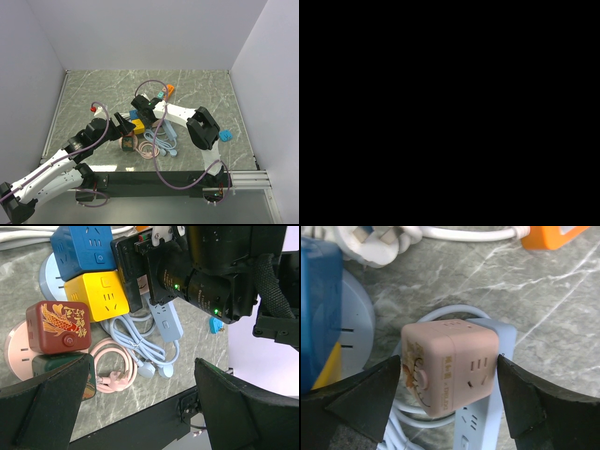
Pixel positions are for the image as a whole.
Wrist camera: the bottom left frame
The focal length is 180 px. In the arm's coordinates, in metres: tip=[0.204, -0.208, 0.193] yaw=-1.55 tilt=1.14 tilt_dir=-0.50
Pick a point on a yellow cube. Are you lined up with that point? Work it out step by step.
Yellow cube: pixel (100, 293)
Where the gripper would land, going straight down: (75, 354)
Offset right in the image ≈ 0.020 m
Offset up in the image ≈ 0.077 m
Image right, in the arm's axes = (cos(yaw), sin(yaw)) = (cos(-1.55), sin(-1.55)) = (0.021, -1.000)
Image up, in the arm's axes = (-sin(yaw), cos(yaw)) = (1.000, 0.021)
Move = offset right × image right + offset up × image up = 0.020 × (0.021, -1.000) + 0.077 × (1.000, 0.021) = (0.077, -0.018) m
Target = tip + move = (0.204, -0.208) + (0.077, -0.018) = (0.281, -0.226) m
Length of the move = √(0.077² + (-0.018)²) = 0.079 m
Lined up (within 0.02 m)? 0.079 ≥ 0.02, so no
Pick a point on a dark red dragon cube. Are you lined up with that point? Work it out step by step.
Dark red dragon cube: pixel (58, 326)
Where the gripper would land, going straight down: (75, 354)
Offset right in the image ≈ -0.030 m
Offset up in the image ≈ 0.032 m
Image right, in the arm's axes = (cos(yaw), sin(yaw)) = (cos(-1.55), sin(-1.55)) = (0.021, -1.000)
Image up, in the arm's axes = (-sin(yaw), cos(yaw)) = (1.000, 0.021)
Move = offset right × image right + offset up × image up = -0.030 × (0.021, -1.000) + 0.032 × (1.000, 0.021) = (0.031, 0.031) m
Target = tip + move = (0.204, -0.208) + (0.031, 0.031) = (0.235, -0.177) m
Length of the move = √(0.031² + 0.031²) = 0.044 m
Lined up (within 0.02 m)? 0.044 ≥ 0.02, so no
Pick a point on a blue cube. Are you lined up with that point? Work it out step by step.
Blue cube: pixel (86, 249)
Where the gripper would land, going straight down: (75, 354)
Offset right in the image ≈ -0.002 m
Offset up in the image ≈ 0.125 m
Image right, in the arm's axes = (cos(yaw), sin(yaw)) = (cos(-1.55), sin(-1.55)) = (0.021, -1.000)
Image up, in the arm's axes = (-sin(yaw), cos(yaw)) = (1.000, 0.021)
Move = offset right × image right + offset up × image up = -0.002 × (0.021, -1.000) + 0.125 × (1.000, 0.021) = (0.125, 0.005) m
Target = tip + move = (0.204, -0.208) + (0.125, 0.005) = (0.329, -0.203) m
Length of the move = √(0.125² + 0.005²) = 0.125 m
Lined up (within 0.02 m)? 0.125 ≥ 0.02, so no
